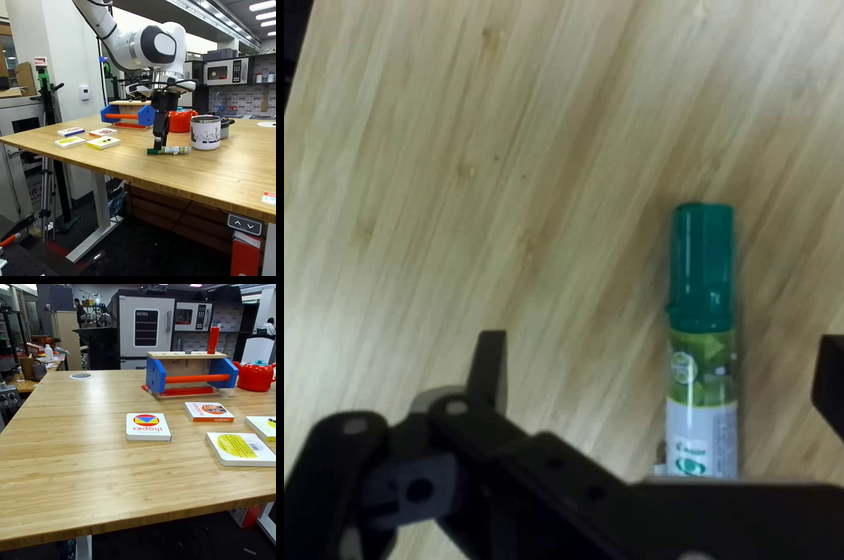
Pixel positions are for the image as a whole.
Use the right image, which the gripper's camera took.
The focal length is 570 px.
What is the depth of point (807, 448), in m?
0.176
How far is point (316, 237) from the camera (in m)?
0.195
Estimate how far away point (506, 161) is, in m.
0.176
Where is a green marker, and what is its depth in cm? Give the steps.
Pixel: (703, 349)
Edge pixels: (670, 340), (737, 341)
Span in pixels = √((737 − 670)² + (341 − 340)²) = 67 px
Real span ≈ 1.8 cm
Distance = focal length × real span ÷ span in pixels = 570 × 1.8 ÷ 67 = 15.3 cm
